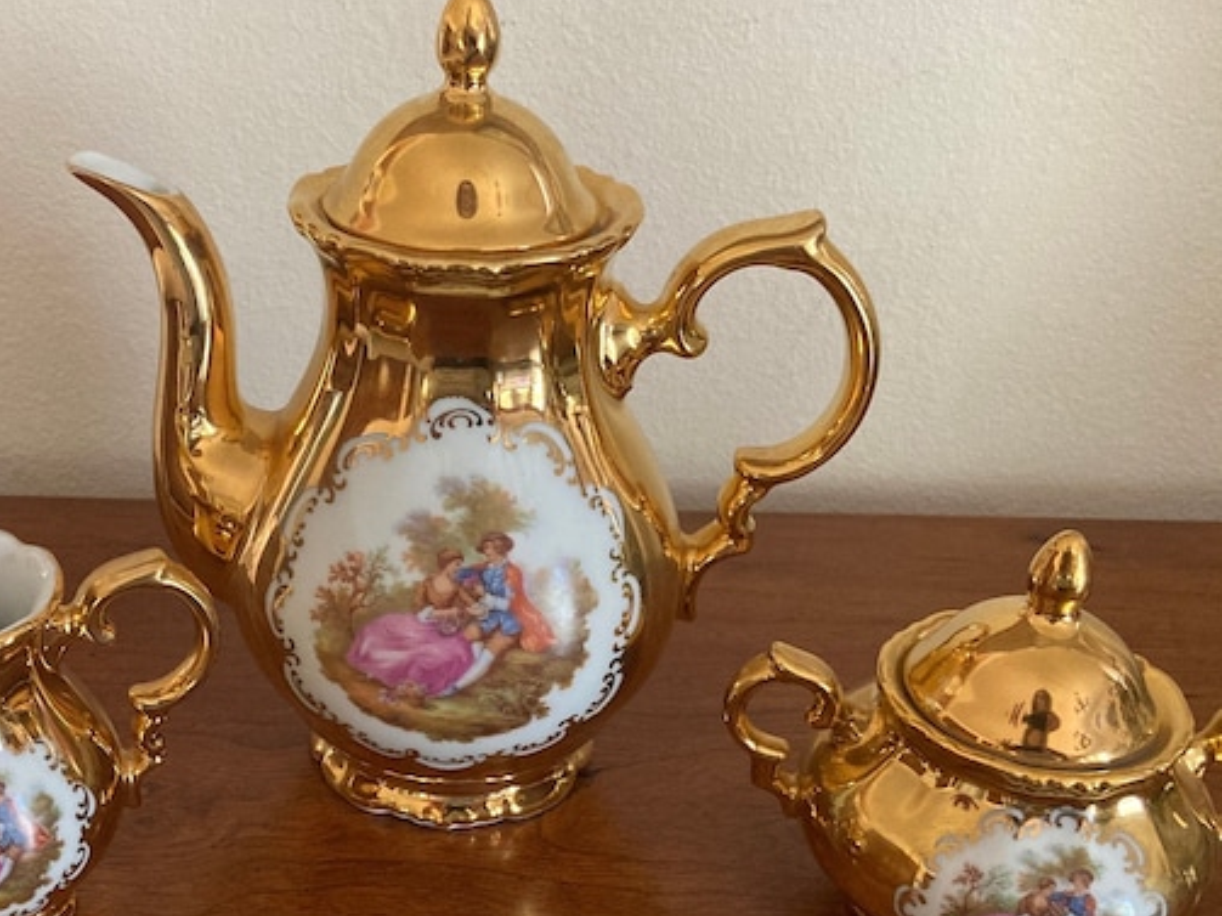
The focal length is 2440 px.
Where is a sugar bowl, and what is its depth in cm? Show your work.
Location: (999, 788)
Opposite edges: (732, 691), (1213, 866)
Span in the image = √((1213 - 732)² + (866 - 691)²) = 512 px
Real span ≈ 12.2 cm
Depth = focal length · real span / span in the image = 2440 · 12.2 / 512 = 58.1 cm
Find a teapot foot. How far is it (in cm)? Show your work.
Location: (445, 793)
Opposite edges: (326, 781), (564, 795)
Span in the image = √((564 - 326)² + (795 - 781)²) = 238 px
Real span ≈ 6.4 cm
Depth = focal length · real span / span in the image = 2440 · 6.4 / 238 = 65.6 cm
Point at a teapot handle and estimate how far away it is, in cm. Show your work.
Location: (688, 343)
Opposite edges: (688, 615), (761, 222)
Span in the image = √((761 - 688)² + (615 - 222)²) = 400 px
Real span ≈ 10.2 cm
Depth = focal length · real span / span in the image = 2440 · 10.2 / 400 = 62.2 cm
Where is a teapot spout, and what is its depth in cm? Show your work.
Location: (190, 375)
Opposite edges: (146, 176), (224, 589)
Span in the image = √((224 - 146)² + (589 - 176)²) = 420 px
Real span ≈ 10.7 cm
Depth = focal length · real span / span in the image = 2440 · 10.7 / 420 = 62.2 cm
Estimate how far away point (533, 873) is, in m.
0.642
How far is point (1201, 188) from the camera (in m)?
0.759
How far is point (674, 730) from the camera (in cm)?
69.4
